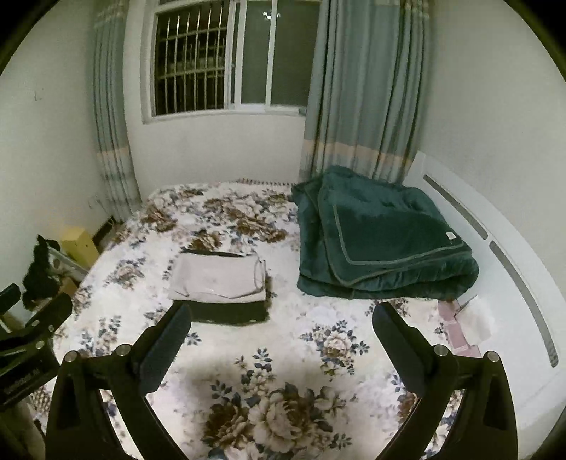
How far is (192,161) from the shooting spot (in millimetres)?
1512

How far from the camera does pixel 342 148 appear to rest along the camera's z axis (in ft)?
4.475

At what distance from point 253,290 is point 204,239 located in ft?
1.552

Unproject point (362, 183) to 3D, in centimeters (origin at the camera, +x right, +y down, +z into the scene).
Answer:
(44.7, -31.2, 110.7)

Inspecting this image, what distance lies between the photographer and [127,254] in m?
0.828

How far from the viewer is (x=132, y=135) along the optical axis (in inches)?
52.42

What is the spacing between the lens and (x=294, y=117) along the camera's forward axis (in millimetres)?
1325

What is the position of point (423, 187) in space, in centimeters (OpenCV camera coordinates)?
(92.6, -34.8, 116.0)

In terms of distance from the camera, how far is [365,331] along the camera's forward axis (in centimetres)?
63.9

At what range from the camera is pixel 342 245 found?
2.131 ft

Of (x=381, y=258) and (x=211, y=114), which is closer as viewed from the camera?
(x=381, y=258)

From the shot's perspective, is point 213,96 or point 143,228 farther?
point 213,96

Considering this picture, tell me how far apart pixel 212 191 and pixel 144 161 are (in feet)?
2.721

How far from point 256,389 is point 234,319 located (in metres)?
0.220

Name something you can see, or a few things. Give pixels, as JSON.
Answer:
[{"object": "white headboard", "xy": [502, 247]}]

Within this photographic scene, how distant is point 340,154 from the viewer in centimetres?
139.2

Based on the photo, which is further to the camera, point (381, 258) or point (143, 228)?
point (143, 228)

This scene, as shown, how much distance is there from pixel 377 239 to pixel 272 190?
2.685 ft
